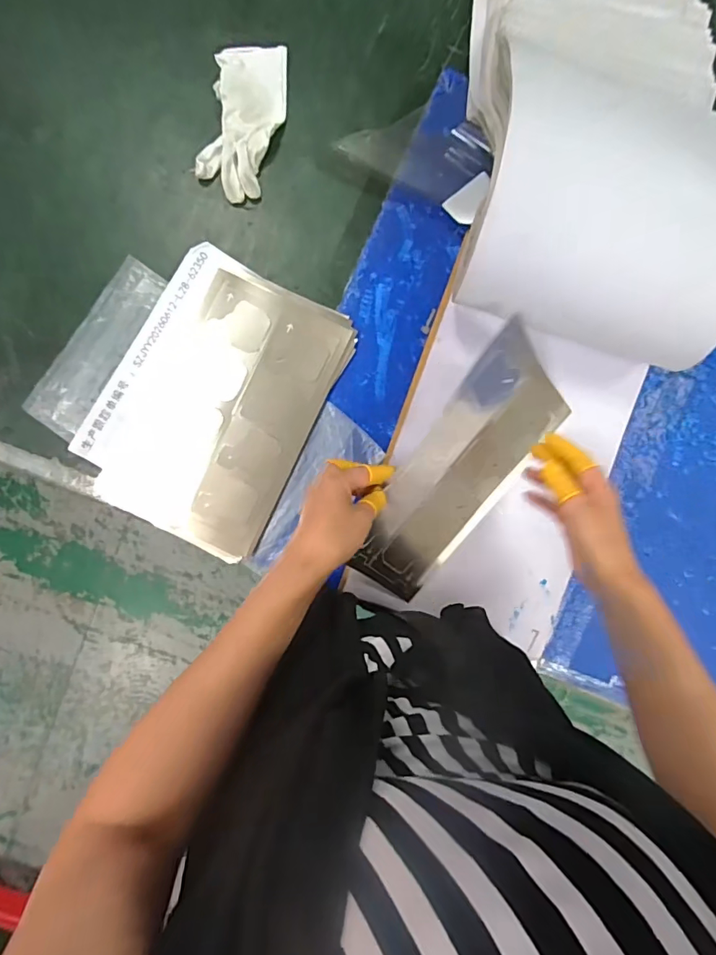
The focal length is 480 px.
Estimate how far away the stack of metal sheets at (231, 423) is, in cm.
57.7
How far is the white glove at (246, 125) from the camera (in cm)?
55.8
